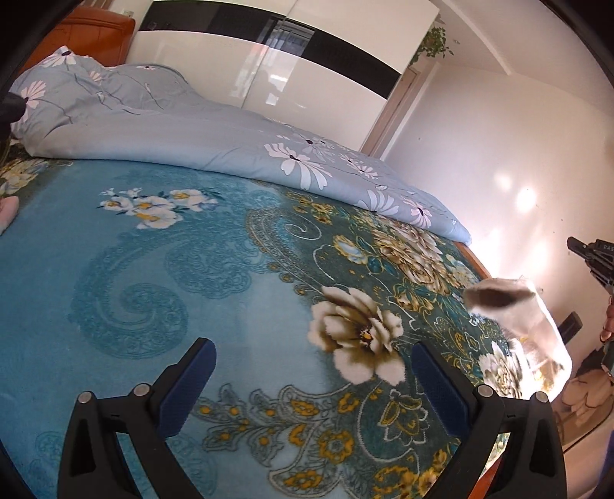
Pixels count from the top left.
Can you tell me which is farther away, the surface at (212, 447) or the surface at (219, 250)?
surface at (219, 250)
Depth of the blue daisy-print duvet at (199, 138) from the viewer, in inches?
19.2
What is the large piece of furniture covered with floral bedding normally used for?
Sleeping or resting
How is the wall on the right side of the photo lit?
Brightly, with glowing patches of light
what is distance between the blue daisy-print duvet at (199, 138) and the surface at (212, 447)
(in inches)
24.8
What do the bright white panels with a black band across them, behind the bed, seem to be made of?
They seem to be made of a smooth, glossy material such as lacquered board or glass.
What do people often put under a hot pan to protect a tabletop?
A trivet
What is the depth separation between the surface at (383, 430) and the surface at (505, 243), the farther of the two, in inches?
52.5
